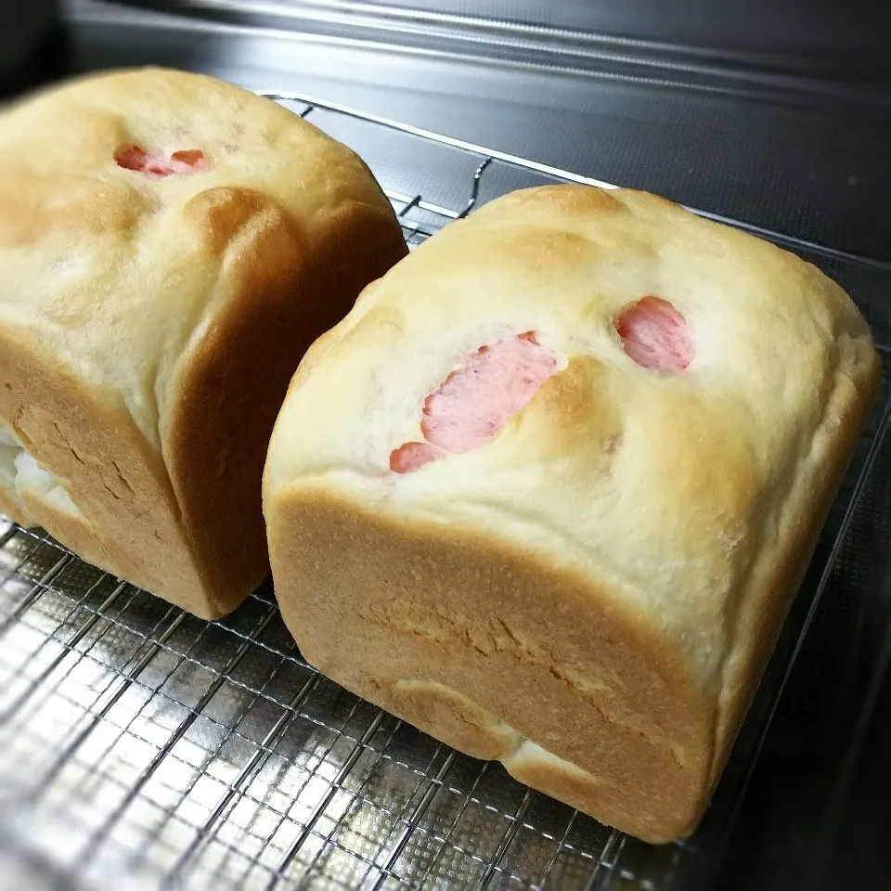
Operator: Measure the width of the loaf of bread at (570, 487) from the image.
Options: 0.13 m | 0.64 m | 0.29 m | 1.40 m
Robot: 0.13 m
